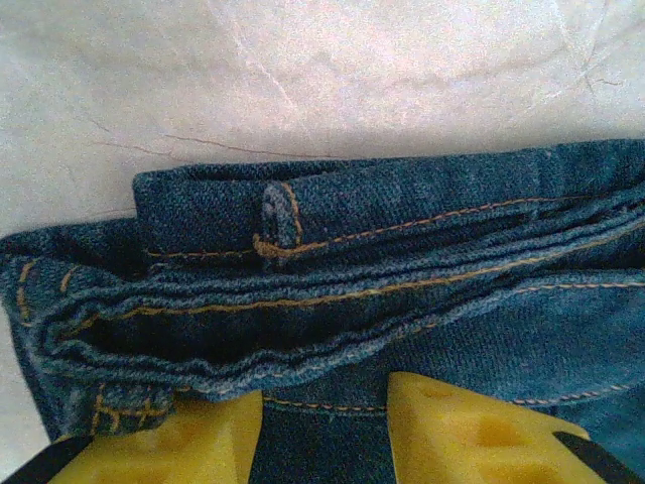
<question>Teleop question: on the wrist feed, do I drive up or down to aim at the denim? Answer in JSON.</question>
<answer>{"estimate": "up"}</answer>
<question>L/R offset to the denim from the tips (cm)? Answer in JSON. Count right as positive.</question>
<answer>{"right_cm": -0.4}</answer>
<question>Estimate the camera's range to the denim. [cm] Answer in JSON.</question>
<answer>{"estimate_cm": 7.4}</answer>
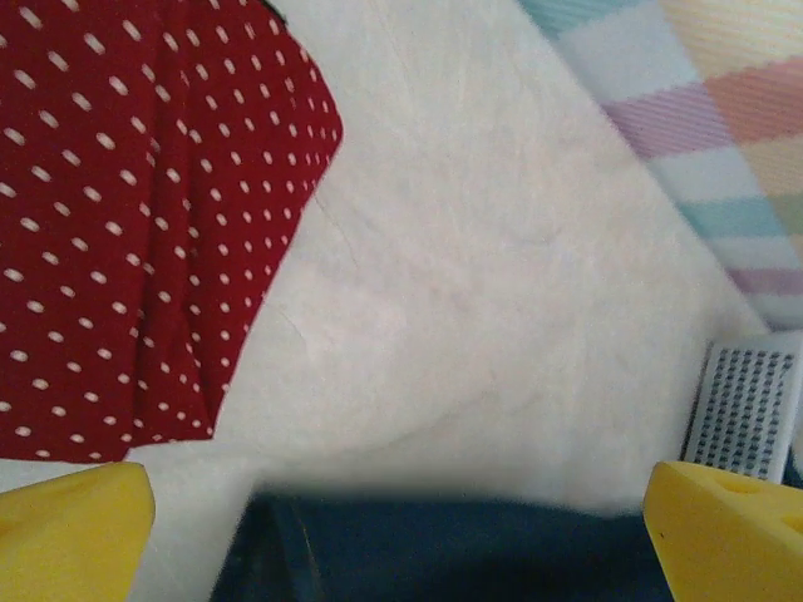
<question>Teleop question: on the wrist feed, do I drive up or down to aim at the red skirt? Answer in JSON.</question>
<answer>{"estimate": "up"}</answer>
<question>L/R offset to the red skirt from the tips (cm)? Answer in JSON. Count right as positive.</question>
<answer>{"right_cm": -7.9}</answer>
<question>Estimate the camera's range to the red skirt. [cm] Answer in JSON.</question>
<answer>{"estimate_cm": 17.3}</answer>
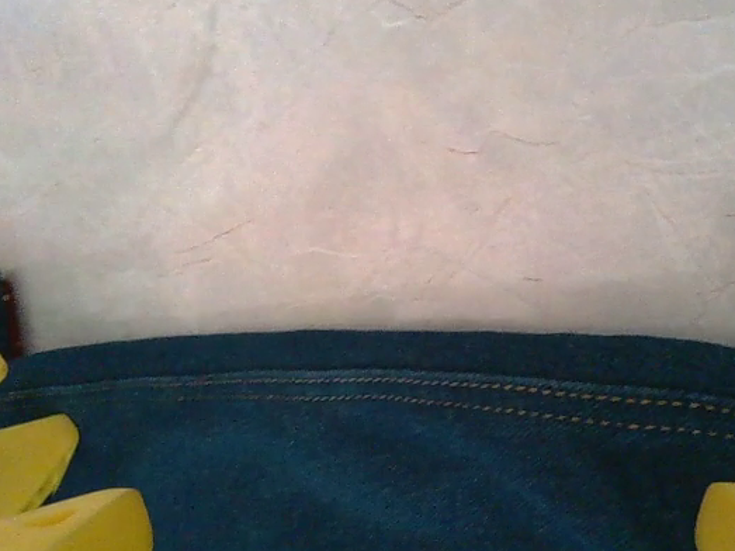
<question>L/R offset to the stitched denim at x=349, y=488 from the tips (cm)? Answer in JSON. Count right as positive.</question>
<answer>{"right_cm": -2.2}</answer>
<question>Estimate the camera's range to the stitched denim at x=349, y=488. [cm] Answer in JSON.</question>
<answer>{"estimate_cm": 17.4}</answer>
